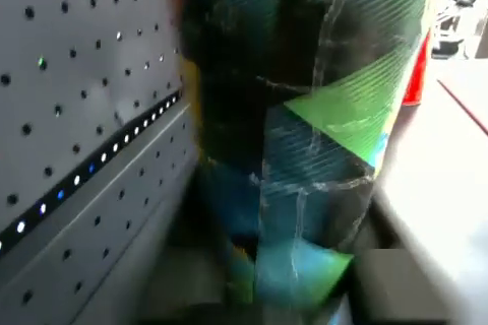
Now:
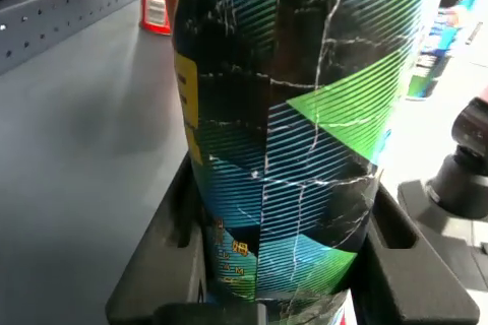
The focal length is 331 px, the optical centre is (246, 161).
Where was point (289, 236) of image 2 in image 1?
moved
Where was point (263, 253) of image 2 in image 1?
moved
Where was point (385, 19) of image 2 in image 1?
on the gripper
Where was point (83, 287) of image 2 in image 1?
out of view
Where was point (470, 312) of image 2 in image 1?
on the gripper
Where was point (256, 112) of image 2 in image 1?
on the gripper
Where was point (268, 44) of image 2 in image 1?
on the gripper
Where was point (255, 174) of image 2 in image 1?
moved
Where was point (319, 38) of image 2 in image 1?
on the gripper
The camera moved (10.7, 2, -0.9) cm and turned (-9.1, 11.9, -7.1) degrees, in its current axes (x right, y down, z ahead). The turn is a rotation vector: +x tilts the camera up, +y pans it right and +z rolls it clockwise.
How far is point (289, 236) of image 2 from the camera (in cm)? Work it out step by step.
Match in image 1: it moved, so can't triangulate
Depth by eye ≈ 7.4 cm
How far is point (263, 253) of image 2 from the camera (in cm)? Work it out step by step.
Match in image 1: it moved, so can't triangulate
Depth by eye ≈ 7.7 cm
